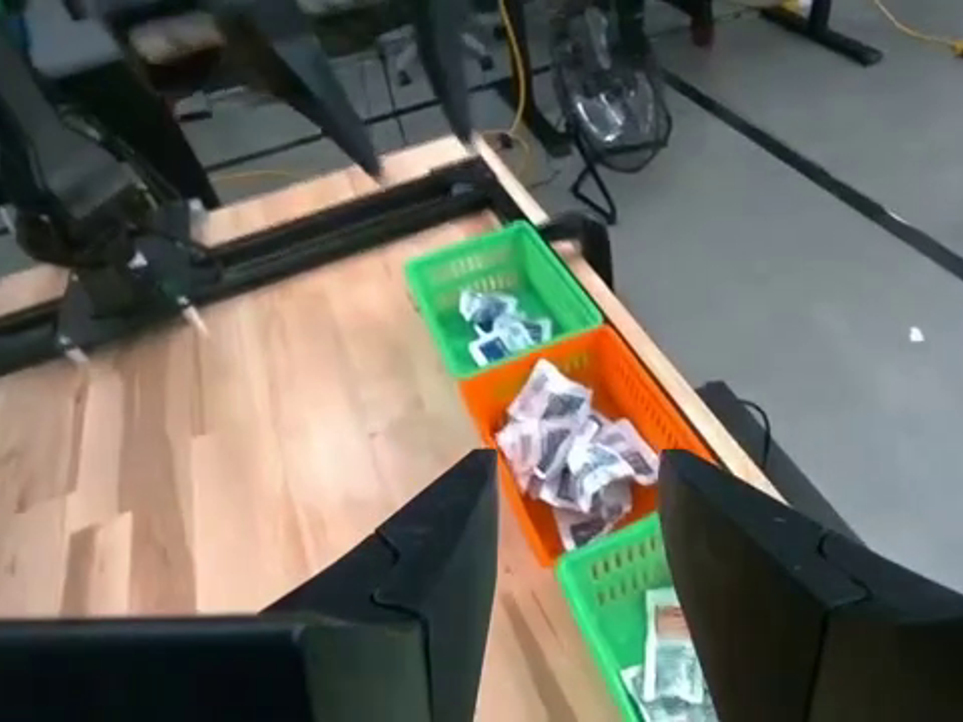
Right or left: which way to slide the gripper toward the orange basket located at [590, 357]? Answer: Right, I think.
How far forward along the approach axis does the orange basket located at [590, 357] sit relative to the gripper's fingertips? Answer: Something like 0.337 m.
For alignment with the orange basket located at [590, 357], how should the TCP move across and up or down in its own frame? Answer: You'd move 0.035 m right and 0.105 m down.
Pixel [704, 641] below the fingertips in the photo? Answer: Yes.
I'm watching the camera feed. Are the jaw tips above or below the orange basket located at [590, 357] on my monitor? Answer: In the picture, the jaw tips are below the orange basket located at [590, 357].
